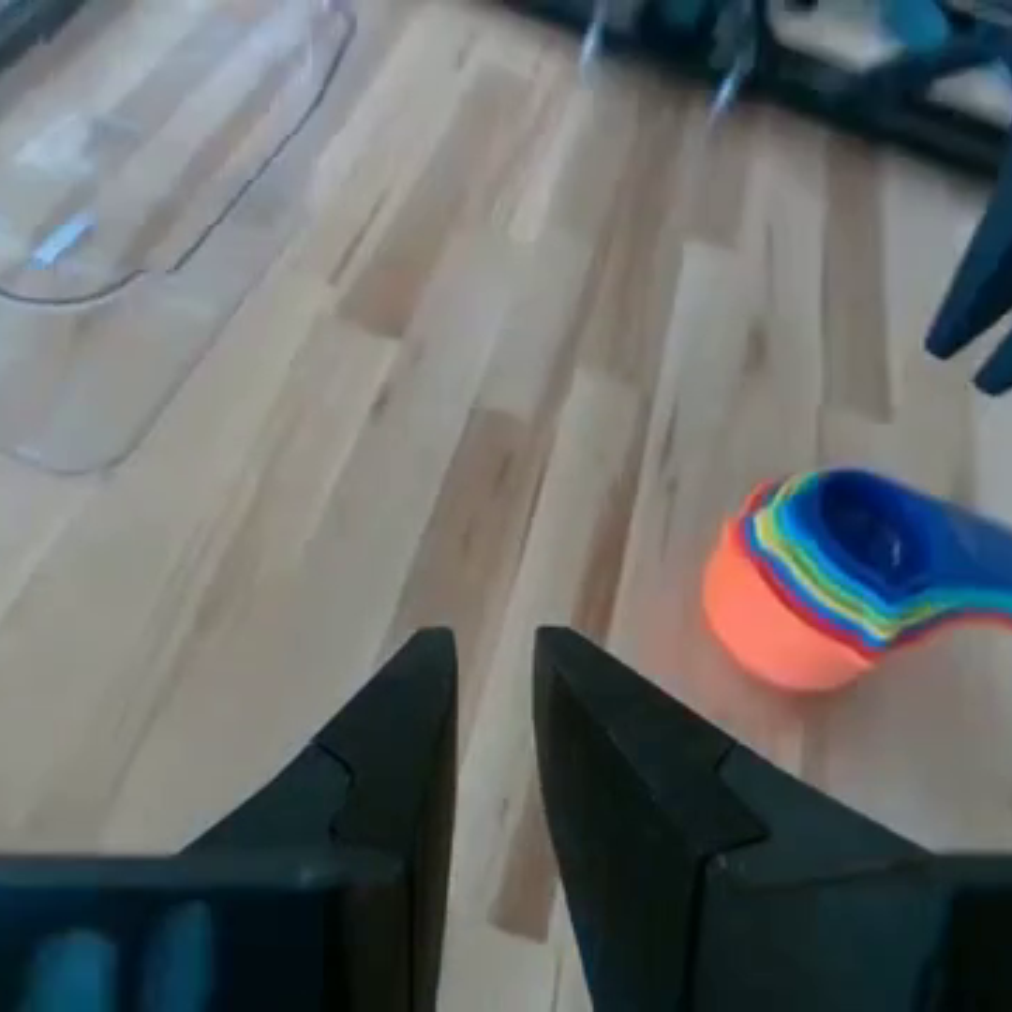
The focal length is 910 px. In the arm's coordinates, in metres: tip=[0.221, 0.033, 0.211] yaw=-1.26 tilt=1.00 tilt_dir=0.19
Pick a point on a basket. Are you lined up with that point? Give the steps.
Basket: at (52, 209)
Where the gripper would land, going straight down: (325, 995)
Error right in the picture ≈ -0.164 m
Error up in the picture ≈ 0.352 m
Picture right, in the arm's axes = (cos(yaw), sin(yaw)) = (cos(-1.26), sin(-1.26)) = (0.306, -0.952)
Picture up, in the arm's axes = (-sin(yaw), cos(yaw)) = (0.952, 0.306)
Move = error right × picture right + error up × picture up = -0.164 × (0.306, -0.952) + 0.352 × (0.952, 0.306) = (0.285, 0.264) m
New position = tip + move = (0.221, 0.033) + (0.285, 0.264) = (0.506, 0.297) m
Length of the move = √(0.285² + 0.264²) = 0.388 m
Lined up (within 0.02 m)? 0.388 ≥ 0.02, so no
